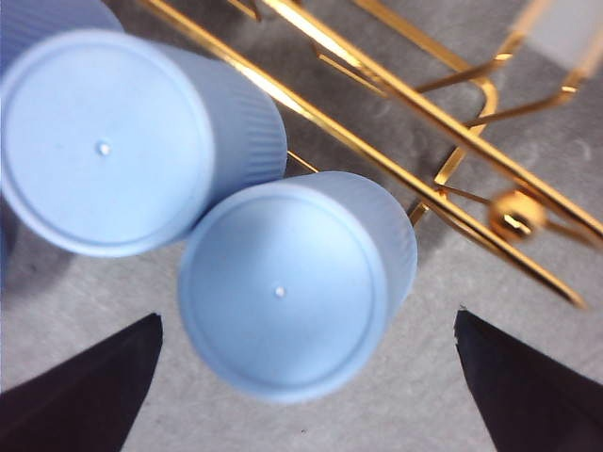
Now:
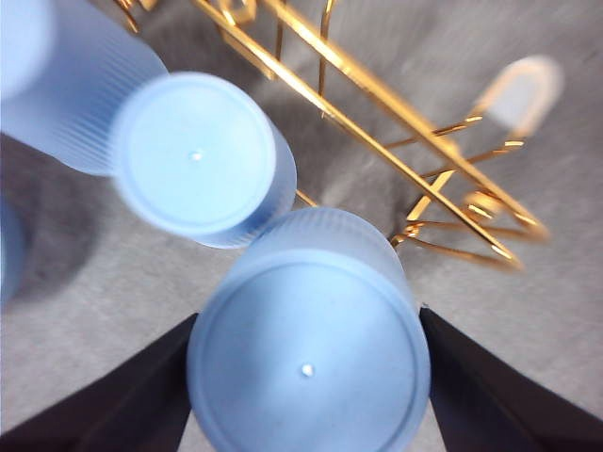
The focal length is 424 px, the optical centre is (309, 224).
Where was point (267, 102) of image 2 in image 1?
[252, 46]
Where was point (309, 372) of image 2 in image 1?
moved
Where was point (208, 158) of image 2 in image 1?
[126, 148]
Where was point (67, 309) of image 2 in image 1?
[65, 302]
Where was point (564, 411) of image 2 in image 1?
on the gripper
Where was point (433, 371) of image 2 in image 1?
on the gripper
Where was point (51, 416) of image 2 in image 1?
on the gripper
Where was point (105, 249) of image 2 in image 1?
hidden
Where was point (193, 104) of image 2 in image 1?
[92, 73]
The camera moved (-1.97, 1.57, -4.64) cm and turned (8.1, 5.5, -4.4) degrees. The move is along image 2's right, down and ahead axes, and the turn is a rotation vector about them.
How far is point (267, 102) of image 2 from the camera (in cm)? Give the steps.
In image 1: (252, 46)
Lens distortion: small
Without the rotation = (252, 46) rotated by (-8.1, -5.5, 4.4) degrees = (225, 106)
Disparity in x = 225 - 267 = -42 px
Pixels from centre = 225 - 309 = -84 px
Depth = (focal length * move right - pixels from centre * move ahead) / disparity = (424 * (-1.97) - (-84) * (-4.64)) / (-42) = (-835.28 - 389.76) / (-42) = -1225.04 / (-42) = 29.2 cm
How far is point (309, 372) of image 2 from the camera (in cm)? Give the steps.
In image 1: it moved, so can't triangulate
Depth by eye: about 10.1 cm
